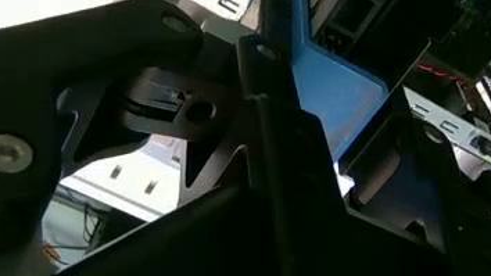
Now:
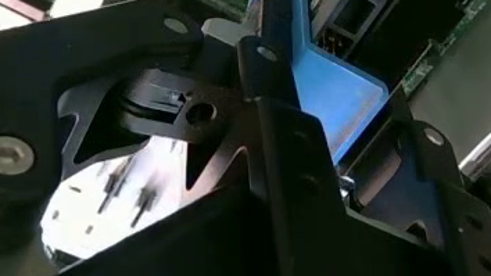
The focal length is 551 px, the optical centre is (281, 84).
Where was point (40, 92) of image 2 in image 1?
on the gripper
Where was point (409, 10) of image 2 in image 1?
moved
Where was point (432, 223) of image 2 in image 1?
on the gripper
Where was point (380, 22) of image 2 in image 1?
moved
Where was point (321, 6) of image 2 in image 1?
moved
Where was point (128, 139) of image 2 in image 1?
on the gripper
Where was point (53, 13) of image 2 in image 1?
out of view
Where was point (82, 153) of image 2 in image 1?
on the gripper
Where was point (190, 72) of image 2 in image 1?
on the gripper
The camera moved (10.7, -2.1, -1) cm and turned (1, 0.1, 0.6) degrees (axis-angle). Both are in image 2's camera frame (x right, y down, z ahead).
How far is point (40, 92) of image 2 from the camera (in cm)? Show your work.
Match in image 1: it moves with the camera, so can't triangulate
Estimated depth ≈ 7.8 cm
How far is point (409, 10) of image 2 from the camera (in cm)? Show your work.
Match in image 1: it moved, so can't triangulate
Estimated depth ≈ 13.1 cm
